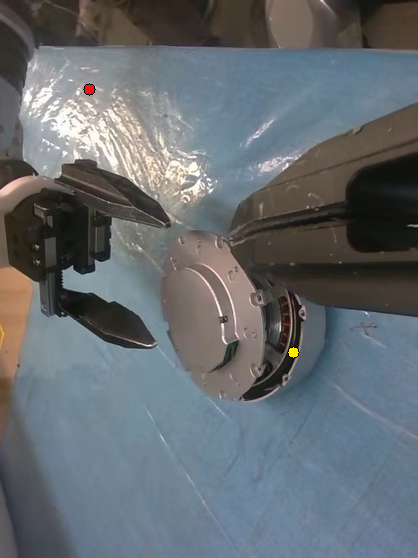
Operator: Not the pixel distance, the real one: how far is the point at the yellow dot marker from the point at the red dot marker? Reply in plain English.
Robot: It comes to 414 millimeters.
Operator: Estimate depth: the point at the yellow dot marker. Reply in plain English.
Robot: Looks like 178 millimeters.
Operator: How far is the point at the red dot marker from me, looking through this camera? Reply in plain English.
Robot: Roughly 418 millimeters from the viewpoint.
